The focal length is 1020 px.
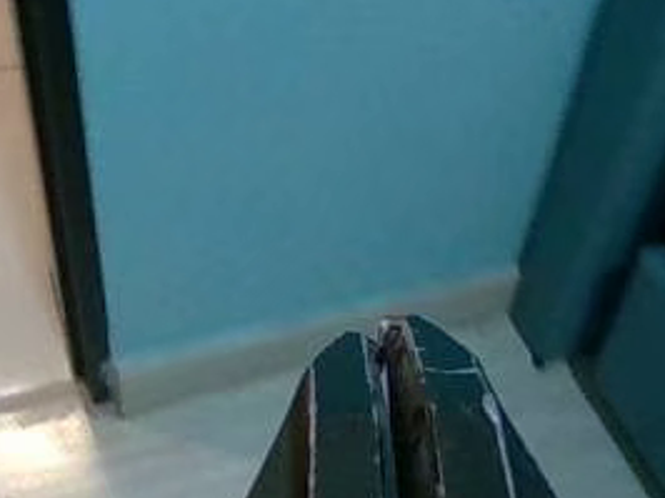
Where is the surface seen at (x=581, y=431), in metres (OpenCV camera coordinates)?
(0.234, 0.171, 0.989)

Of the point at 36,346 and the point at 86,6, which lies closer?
the point at 86,6

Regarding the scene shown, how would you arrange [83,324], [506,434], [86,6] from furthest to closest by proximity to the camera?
[83,324], [86,6], [506,434]

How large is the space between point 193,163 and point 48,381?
1.090ft

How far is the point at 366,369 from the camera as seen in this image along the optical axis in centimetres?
9.6

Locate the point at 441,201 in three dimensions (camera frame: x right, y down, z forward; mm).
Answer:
(95, -43, 909)

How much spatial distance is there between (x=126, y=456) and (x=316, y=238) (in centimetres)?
26.7

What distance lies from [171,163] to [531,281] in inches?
15.95

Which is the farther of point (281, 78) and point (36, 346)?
point (36, 346)

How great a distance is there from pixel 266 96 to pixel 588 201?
30.1 centimetres

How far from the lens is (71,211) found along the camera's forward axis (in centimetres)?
77.1

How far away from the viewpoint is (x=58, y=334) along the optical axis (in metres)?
1.020

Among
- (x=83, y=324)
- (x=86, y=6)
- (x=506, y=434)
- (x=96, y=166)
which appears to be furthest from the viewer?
(x=83, y=324)

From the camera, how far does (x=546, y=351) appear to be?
1.012 m

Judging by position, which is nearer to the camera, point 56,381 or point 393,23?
point 393,23

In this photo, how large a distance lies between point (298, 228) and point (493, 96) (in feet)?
0.639

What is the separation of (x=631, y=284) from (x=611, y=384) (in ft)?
0.390

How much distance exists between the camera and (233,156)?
0.774 m

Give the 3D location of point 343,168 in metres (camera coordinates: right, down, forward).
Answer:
(0.008, -0.066, 0.830)

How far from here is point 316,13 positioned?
696mm

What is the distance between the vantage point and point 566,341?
3.247ft

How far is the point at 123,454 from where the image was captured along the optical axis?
3.084ft

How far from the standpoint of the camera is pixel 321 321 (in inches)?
38.40
